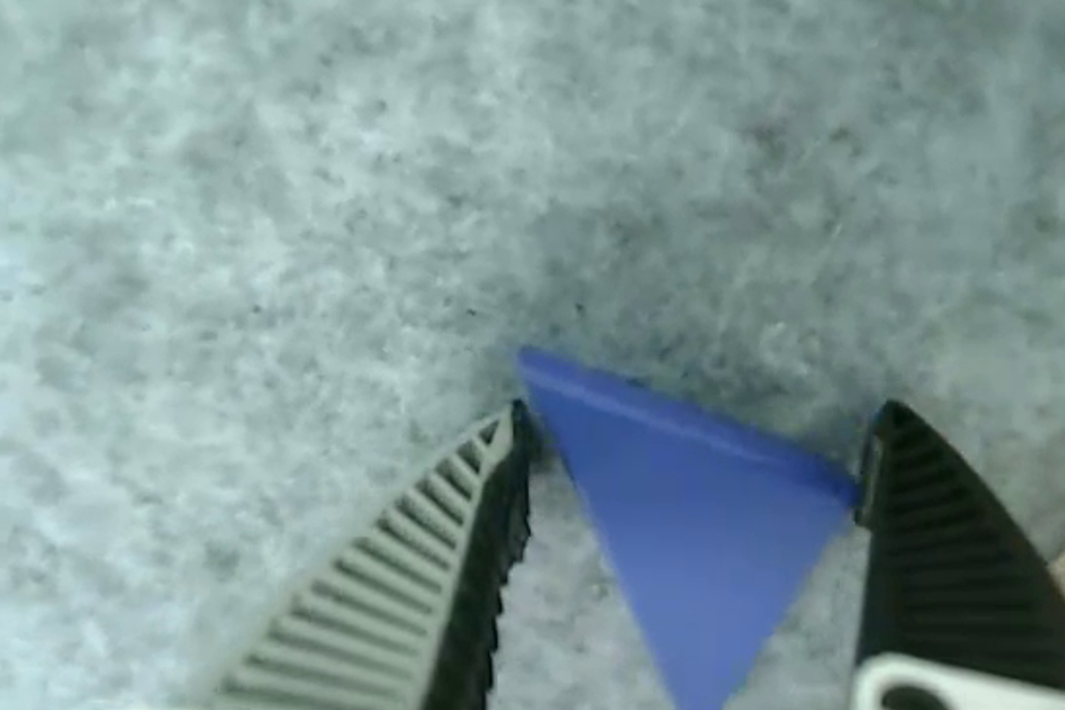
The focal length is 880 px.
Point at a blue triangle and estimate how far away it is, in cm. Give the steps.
Pixel: (700, 533)
Edge pixels: (605, 547), (804, 449)
Size in the image = sqrt((804 - 605)^2 + (547 - 449)^2) = 222 px
True size ≈ 2.9 cm
Distance = focal length * true size / size in the image = 880 * 2.9 / 222 = 11.5 cm
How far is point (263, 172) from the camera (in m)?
0.097
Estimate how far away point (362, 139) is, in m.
0.097
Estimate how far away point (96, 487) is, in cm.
11.1
